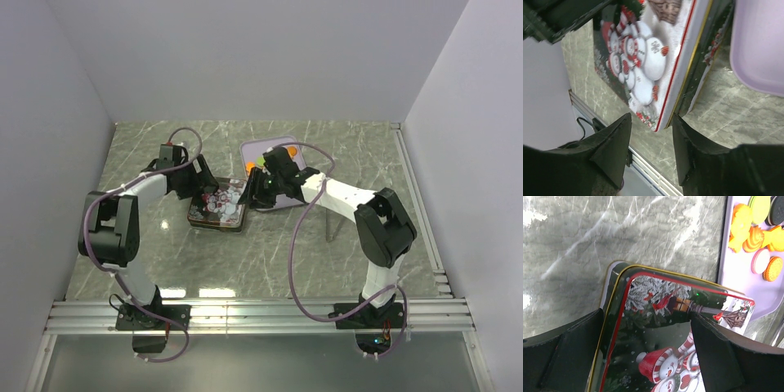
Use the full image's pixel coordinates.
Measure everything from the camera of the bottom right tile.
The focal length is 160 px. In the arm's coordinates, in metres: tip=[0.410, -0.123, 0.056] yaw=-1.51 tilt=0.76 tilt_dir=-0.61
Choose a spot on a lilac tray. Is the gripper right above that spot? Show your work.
Lilac tray: at (738, 283)
Where the gripper would land: (646, 313)
Error right in the image: about 0.205 m
Error up in the image: about -0.003 m
Image right, in the arm's axes = (cos(yaw), sin(yaw)) = (cos(-1.51), sin(-1.51)) = (0.061, -0.998)
Image up, in the arm's axes = (-sin(yaw), cos(yaw)) = (0.998, 0.061)
Move = error right * image right + error up * image up = 0.205 * (0.061, -0.998) + (-0.003) * (0.998, 0.061) = (0.010, -0.205) m
Target = tip + move = (0.410, -0.123) + (0.010, -0.205) = (0.420, -0.328) m
Distance to move = sqrt(0.010^2 + (-0.205)^2) = 0.205 m
Lined up (within 0.02 m)? 0.205 >= 0.02, so no
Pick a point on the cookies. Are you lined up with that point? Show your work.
Cookies: at (756, 232)
Where the gripper would land: (646, 313)
Error right in the image: about 0.202 m
Error up in the image: about 0.080 m
Image right, in the arm's axes = (cos(yaw), sin(yaw)) = (cos(-1.51), sin(-1.51)) = (0.061, -0.998)
Image up, in the arm's axes = (-sin(yaw), cos(yaw)) = (0.998, 0.061)
Move = error right * image right + error up * image up = 0.202 * (0.061, -0.998) + 0.080 * (0.998, 0.061) = (0.092, -0.197) m
Target = tip + move = (0.410, -0.123) + (0.092, -0.197) = (0.502, -0.320) m
Distance to move = sqrt(0.092^2 + (-0.197)^2) = 0.217 m
Lined up (within 0.02 m)? 0.217 >= 0.02, so no
